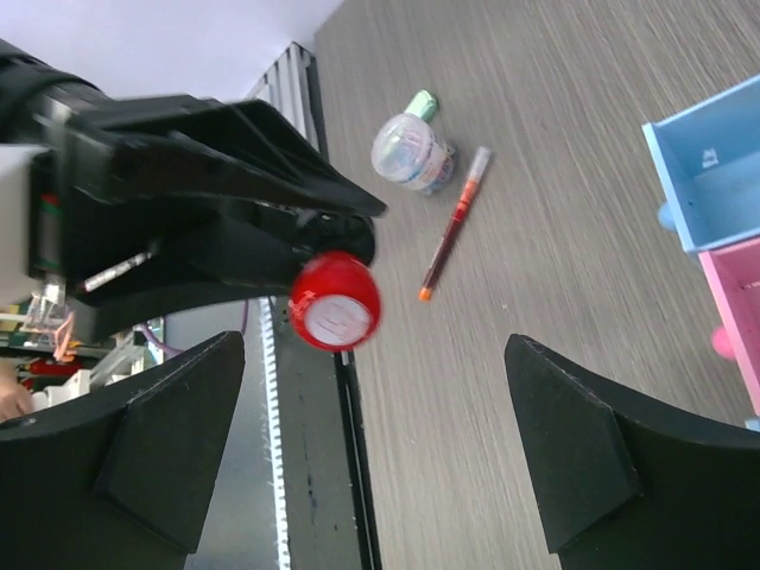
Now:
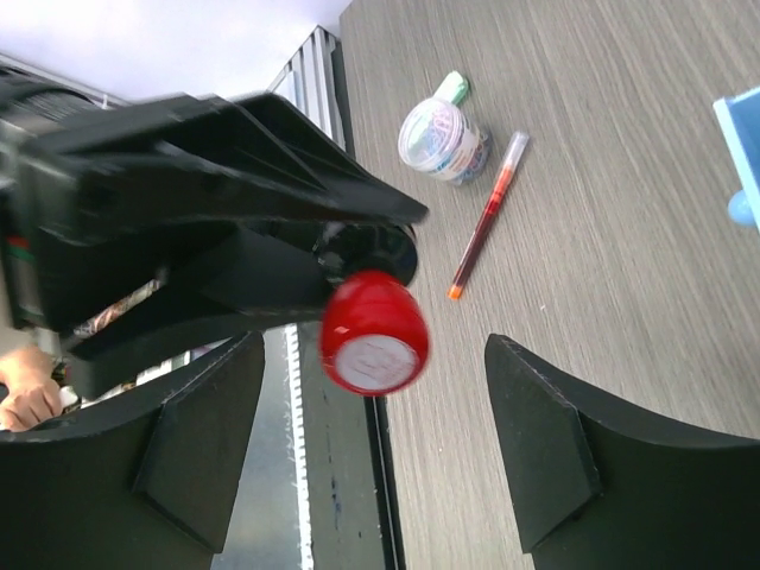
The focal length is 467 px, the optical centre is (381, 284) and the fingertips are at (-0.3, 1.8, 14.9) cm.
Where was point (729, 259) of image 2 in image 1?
[662, 261]
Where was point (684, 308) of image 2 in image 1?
[626, 304]
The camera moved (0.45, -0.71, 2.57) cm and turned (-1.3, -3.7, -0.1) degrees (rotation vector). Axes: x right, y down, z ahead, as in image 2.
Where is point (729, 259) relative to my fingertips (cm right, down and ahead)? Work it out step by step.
Same point in image 1: (662, 261)
Lens distortion: small
Corrected for the turn = (662, 261) rotated by (1.3, 3.7, 0.1) degrees = (705, 250)
Disparity in x = 705 - 729 = -24 px
Pixels from centre = 705 - 381 = 324 px
Depth = (focal length * move right - pixels from centre * move ahead) / disparity = (467 * 0.45 - 324 * 2.57) / (-24) = (210.15 - 832.68) / (-24) = -622.53 / (-24) = 25.9 cm
Right of the camera: about 19.6 cm
Down from the camera: about -1.4 cm
From the fingertips = (right, down, depth) - fingertips = (19.6, -1.4, 25.9) - (-0.3, 1.8, 14.9) = (19.9, -3.2, 11.0) cm
Is that point where the fingertips would close? no
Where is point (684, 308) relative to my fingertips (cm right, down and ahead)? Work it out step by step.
Same point in image 1: (626, 304)
Lens distortion: small, but the shift is too small to rely on once the turn is undone
Estimated depth: about 26.5 cm
Right of the camera: about 17.4 cm
Down from the camera: about 1.4 cm
From the fingertips = (right, down, depth) - fingertips = (17.4, 1.4, 26.5) - (-0.3, 1.8, 14.9) = (17.7, -0.4, 11.6) cm
Is that point where the fingertips would close? no
